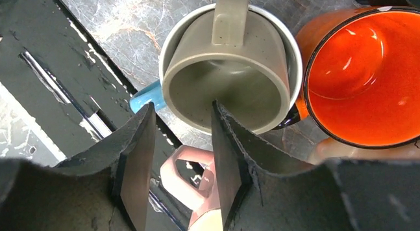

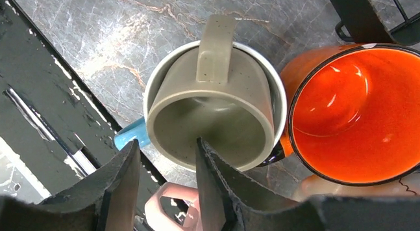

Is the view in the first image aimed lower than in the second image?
Yes.
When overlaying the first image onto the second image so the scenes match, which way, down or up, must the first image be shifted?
Down.
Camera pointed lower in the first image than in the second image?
Yes.
